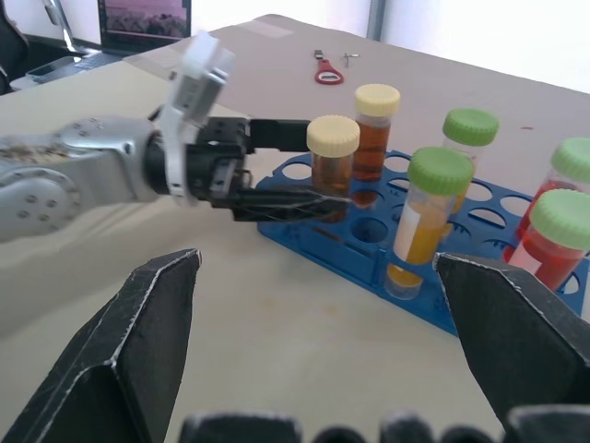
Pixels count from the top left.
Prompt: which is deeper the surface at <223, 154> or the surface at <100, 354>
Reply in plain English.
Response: Comparing how far the surface at <223, 154> and the surface at <100, 354> are from the camera, the farther is the surface at <223, 154>.

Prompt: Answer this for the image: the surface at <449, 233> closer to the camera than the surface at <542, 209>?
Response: No.

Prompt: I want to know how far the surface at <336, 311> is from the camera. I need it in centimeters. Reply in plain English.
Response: The scene depth at the surface at <336, 311> is 27.2 cm.

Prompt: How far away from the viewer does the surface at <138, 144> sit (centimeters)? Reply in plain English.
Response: From the look of it, the surface at <138, 144> is 23.5 cm from the camera.

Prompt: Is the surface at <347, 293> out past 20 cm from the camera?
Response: Yes.

